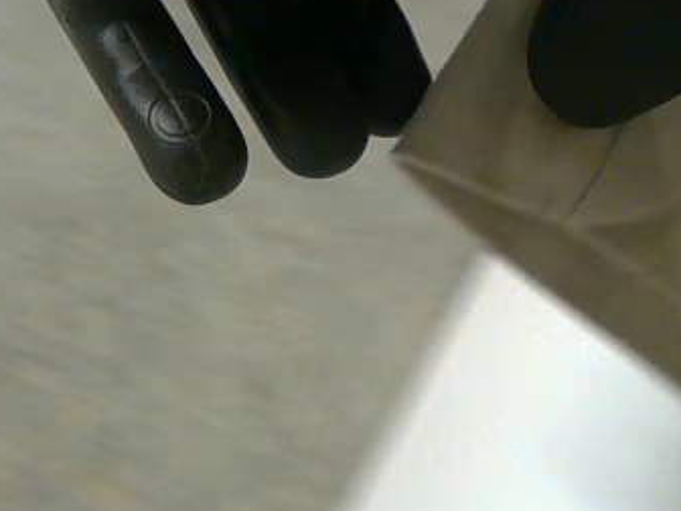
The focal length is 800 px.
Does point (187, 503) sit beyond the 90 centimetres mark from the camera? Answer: No
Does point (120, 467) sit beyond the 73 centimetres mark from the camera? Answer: No
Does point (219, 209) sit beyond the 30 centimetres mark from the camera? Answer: Yes
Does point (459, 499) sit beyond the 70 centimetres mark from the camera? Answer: No
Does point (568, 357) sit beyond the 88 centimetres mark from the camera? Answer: No
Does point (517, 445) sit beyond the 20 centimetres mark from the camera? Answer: Yes
